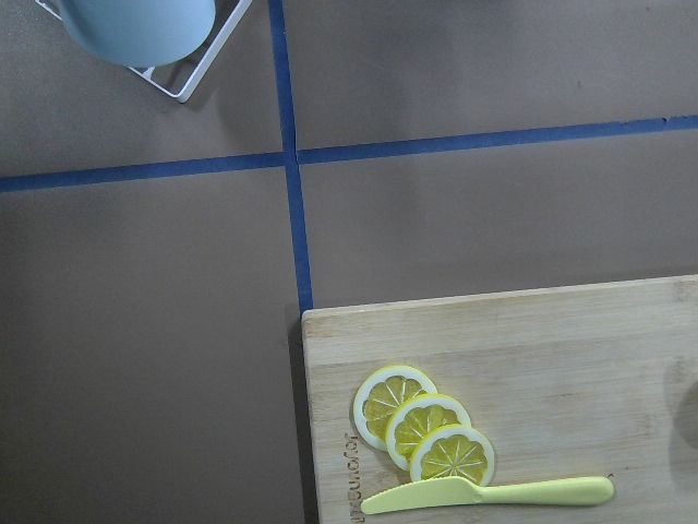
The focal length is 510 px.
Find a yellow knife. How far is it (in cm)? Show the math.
Pixel: (449, 490)
Edge pixels: (370, 496), (613, 487)
Apparent size = √((613 - 370)² + (496 - 487)²) = 243 px
Physical size ≈ 16.9 cm
Distance = focal length × physical size / apparent size = 510 × 16.9 / 243 = 35.5 cm
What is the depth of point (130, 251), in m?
0.347
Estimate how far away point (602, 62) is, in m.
0.354
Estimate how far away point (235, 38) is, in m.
0.344
